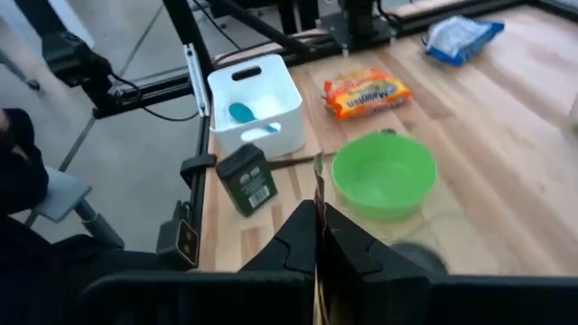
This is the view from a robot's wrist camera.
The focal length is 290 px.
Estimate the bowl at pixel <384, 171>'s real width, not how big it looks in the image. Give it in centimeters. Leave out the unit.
11.7
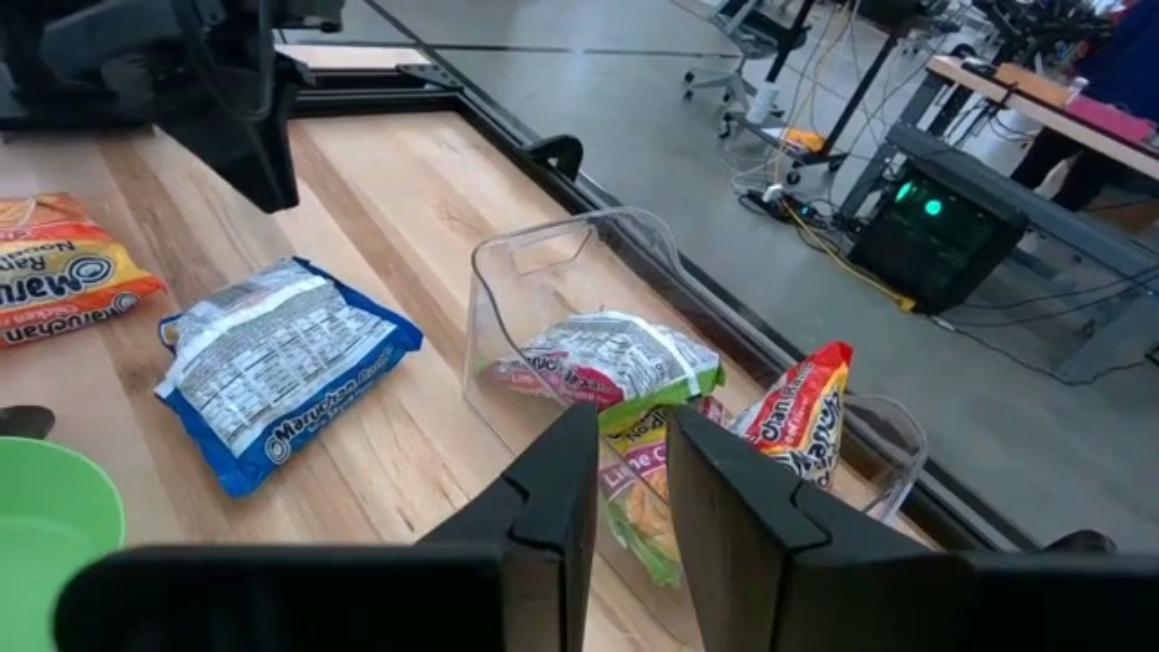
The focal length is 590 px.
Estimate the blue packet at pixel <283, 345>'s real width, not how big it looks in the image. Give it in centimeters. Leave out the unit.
11.9
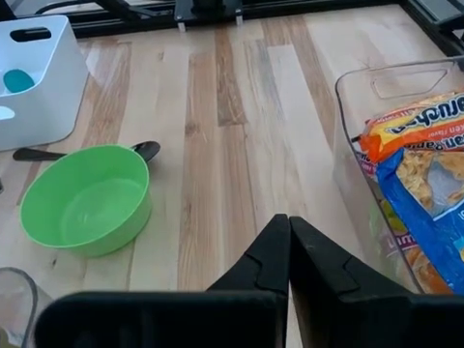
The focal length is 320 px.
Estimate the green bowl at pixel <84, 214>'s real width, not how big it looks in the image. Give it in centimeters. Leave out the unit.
11.9
